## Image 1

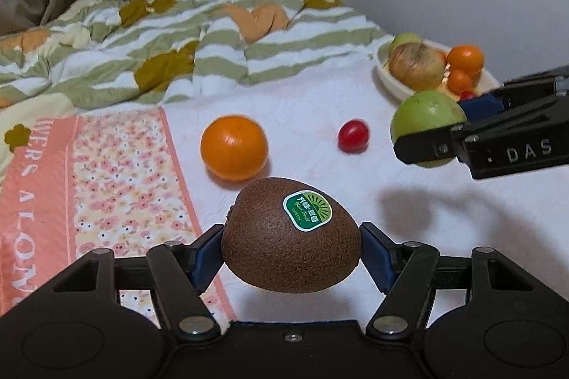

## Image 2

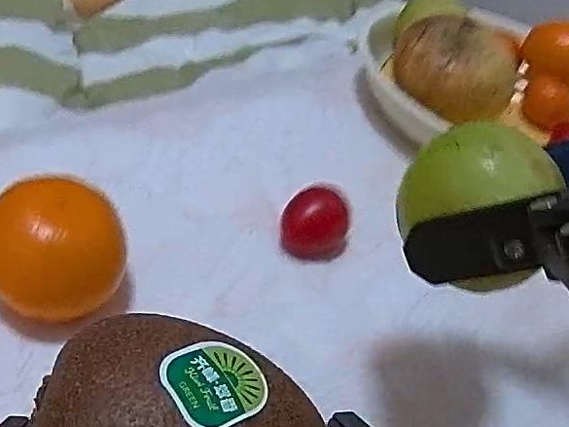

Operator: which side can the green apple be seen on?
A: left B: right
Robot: B: right
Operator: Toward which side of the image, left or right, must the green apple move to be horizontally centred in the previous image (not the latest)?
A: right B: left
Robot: B: left
